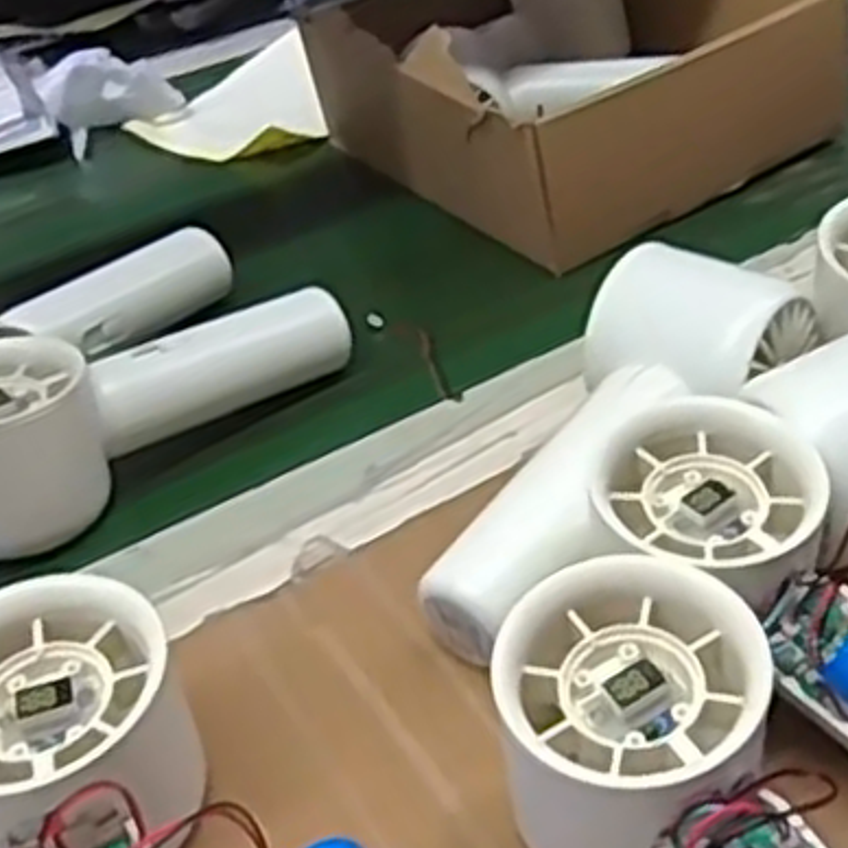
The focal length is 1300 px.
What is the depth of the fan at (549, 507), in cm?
36.9
